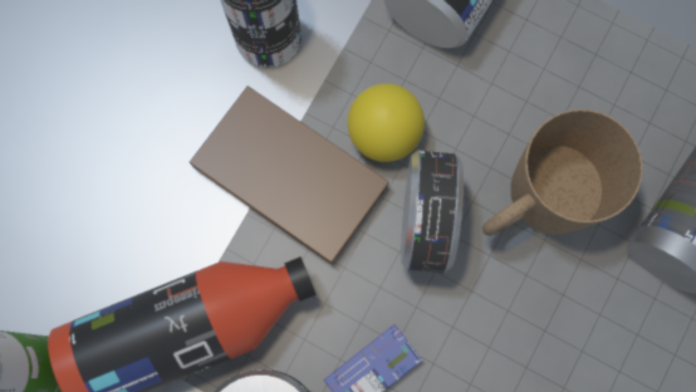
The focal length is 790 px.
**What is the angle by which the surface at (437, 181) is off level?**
17°

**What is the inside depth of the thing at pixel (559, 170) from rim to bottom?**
7 cm

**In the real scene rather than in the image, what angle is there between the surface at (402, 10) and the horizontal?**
90°

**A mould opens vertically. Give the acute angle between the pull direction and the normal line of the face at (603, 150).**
86°

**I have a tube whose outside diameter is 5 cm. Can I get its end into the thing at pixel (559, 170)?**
Yes

